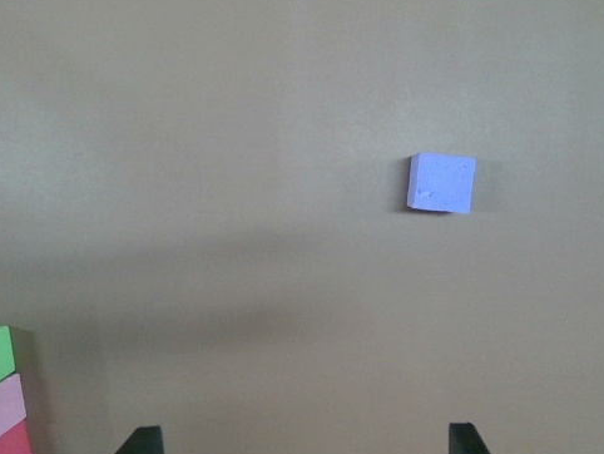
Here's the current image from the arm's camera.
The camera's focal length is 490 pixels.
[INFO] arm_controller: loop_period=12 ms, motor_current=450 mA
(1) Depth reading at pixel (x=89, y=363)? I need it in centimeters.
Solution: 61.9 cm.
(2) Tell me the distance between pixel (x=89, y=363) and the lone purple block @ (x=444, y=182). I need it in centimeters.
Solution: 48.3 cm.
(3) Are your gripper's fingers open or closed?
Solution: Open
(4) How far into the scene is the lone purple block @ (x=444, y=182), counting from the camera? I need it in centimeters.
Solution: 50.2 cm.
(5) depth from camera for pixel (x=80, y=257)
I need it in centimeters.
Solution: 60.6 cm.
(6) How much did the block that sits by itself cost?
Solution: I can't tell from the photo.
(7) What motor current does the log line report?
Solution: 450 mA
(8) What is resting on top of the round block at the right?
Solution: Nothing, and that block is square-faced, not round.
